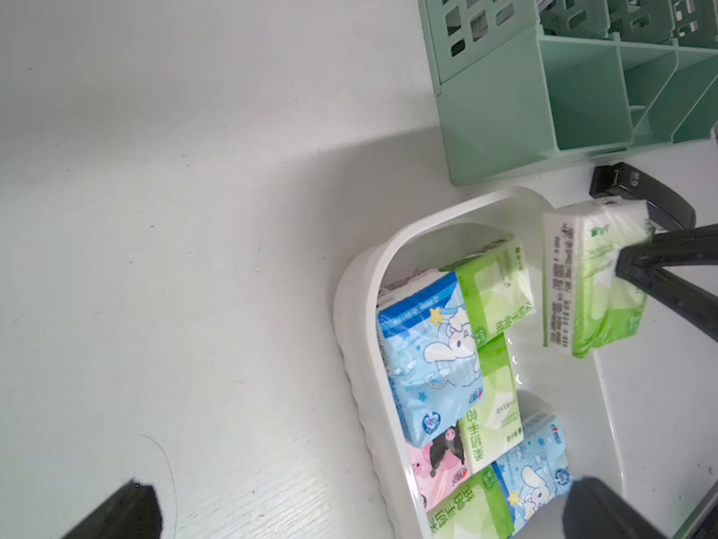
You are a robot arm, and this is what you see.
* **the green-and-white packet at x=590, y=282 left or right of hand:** Right
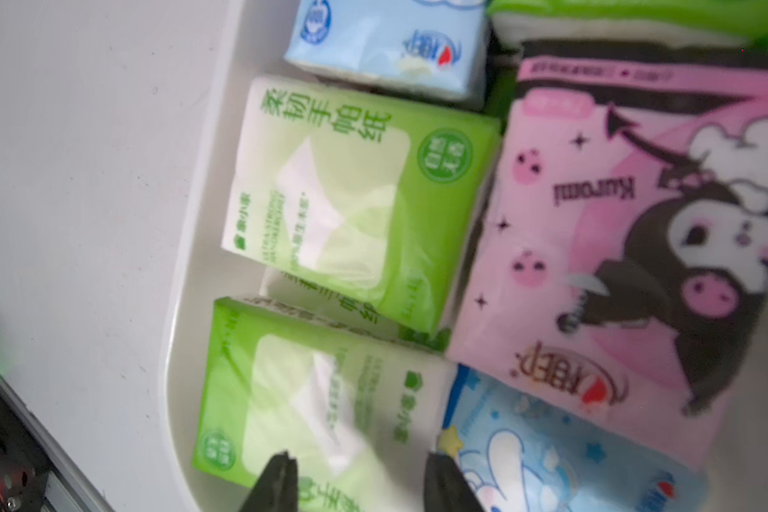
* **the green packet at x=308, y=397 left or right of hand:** Left
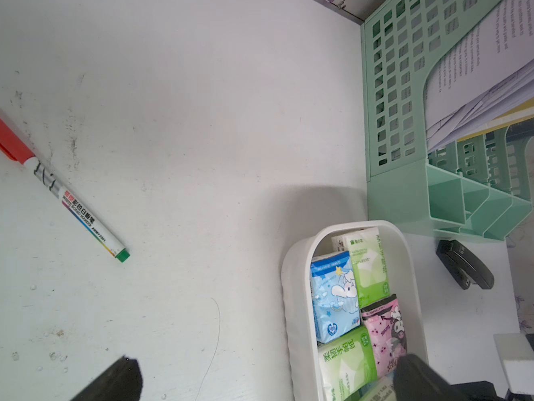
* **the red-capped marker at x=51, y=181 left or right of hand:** Left
